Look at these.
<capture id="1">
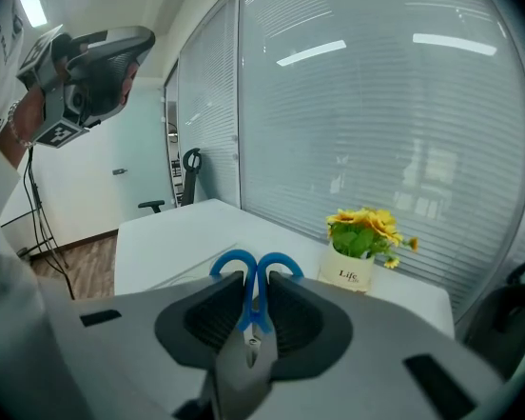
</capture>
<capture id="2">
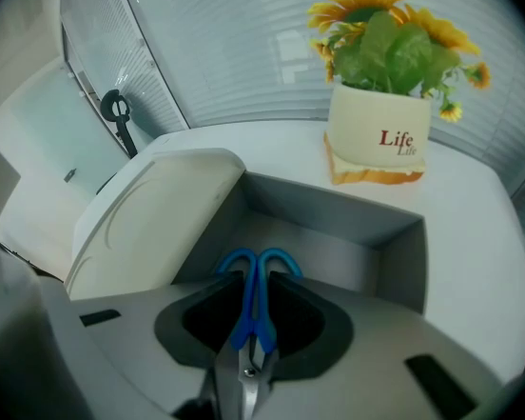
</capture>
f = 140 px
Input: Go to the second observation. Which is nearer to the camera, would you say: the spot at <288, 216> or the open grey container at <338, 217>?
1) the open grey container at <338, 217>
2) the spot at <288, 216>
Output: 1
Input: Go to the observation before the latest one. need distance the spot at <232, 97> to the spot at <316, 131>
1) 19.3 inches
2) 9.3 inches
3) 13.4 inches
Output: 1
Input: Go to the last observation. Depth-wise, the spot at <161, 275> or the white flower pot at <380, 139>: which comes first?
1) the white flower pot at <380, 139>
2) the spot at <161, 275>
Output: 2
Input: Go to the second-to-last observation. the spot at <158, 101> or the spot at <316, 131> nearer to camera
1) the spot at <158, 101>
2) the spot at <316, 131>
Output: 2
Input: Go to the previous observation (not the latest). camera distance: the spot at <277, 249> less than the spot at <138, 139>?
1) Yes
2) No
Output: 1
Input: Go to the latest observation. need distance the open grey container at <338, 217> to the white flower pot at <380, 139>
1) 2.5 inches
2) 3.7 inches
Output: 2
